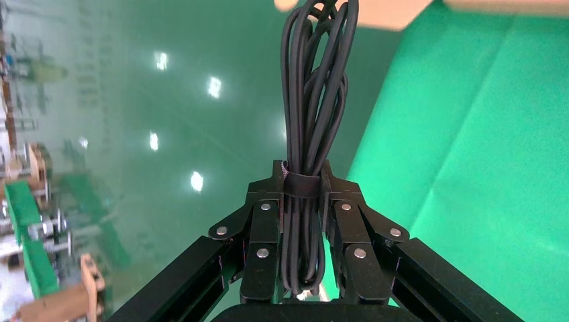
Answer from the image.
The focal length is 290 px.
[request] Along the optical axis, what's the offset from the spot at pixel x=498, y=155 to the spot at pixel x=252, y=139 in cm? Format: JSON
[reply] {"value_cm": 25.6}
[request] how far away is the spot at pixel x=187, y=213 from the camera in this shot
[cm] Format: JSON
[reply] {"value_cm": 81.3}
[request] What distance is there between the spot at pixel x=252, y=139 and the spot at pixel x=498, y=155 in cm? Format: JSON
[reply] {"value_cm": 40.4}
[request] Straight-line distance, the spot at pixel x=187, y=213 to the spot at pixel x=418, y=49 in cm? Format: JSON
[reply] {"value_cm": 68.9}
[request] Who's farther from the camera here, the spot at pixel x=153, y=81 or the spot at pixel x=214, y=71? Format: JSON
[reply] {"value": "spot at pixel x=153, y=81"}
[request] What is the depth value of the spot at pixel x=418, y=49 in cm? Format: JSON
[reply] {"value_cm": 36.5}
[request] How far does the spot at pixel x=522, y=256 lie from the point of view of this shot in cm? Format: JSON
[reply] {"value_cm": 33.3}
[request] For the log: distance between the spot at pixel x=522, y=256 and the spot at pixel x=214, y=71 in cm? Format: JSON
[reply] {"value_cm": 60.1}
